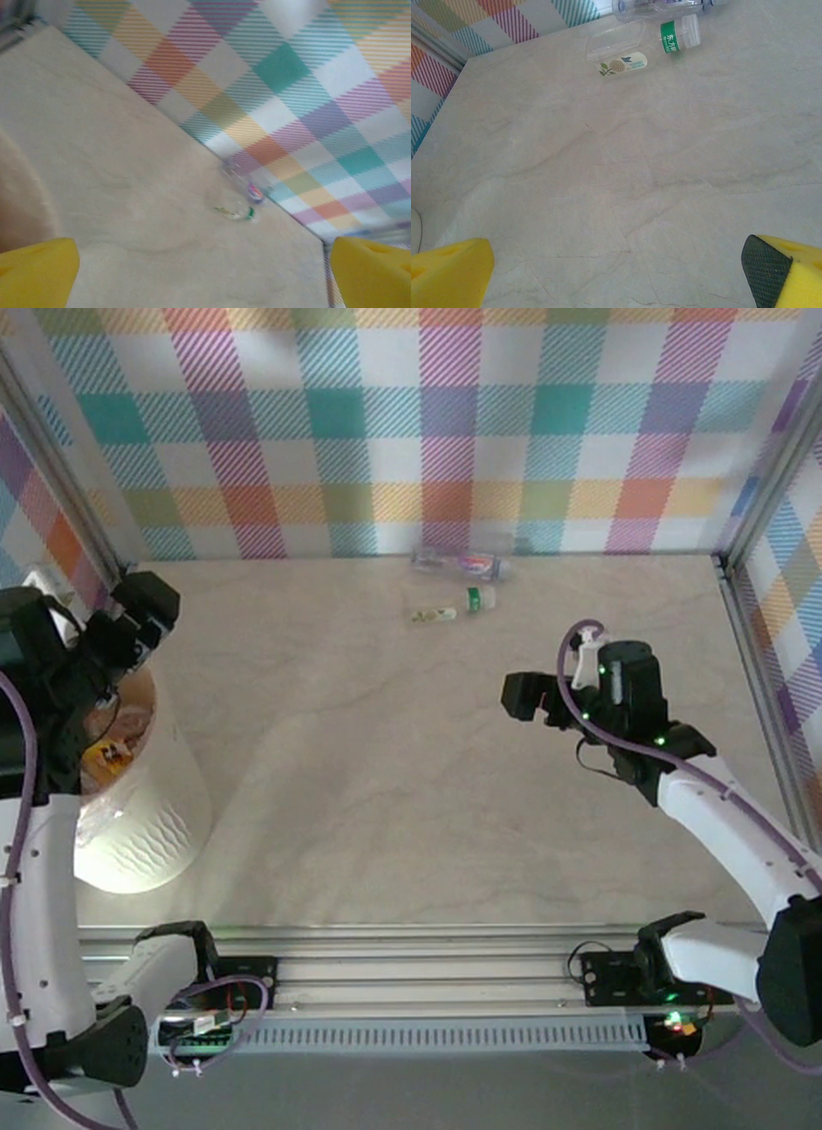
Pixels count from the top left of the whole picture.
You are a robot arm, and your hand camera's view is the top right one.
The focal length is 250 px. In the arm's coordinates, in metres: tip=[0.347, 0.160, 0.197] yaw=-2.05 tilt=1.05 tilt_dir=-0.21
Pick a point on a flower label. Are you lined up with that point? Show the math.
Flower label: at (635, 55)
Spot straight below the gripper: (699, 280)
Error right in the picture ≈ -0.033 m
Error up in the picture ≈ 0.283 m
Picture right, in the arm's axes = (cos(yaw), sin(yaw)) = (cos(-2.05), sin(-2.05)) = (-0.461, -0.887)
Picture up, in the arm's axes = (-sin(yaw), cos(yaw)) = (0.887, -0.461)
Move = error right × picture right + error up × picture up = -0.033 × (-0.461, -0.887) + 0.283 × (0.887, -0.461) = (0.266, -0.101) m
New position = tip + move = (0.347, 0.160) + (0.266, -0.101) = (0.613, 0.059) m
Length of the move = √(0.266² + (-0.101)²) = 0.285 m
Lined up (within 0.02 m)? 0.285 ≥ 0.02, so no
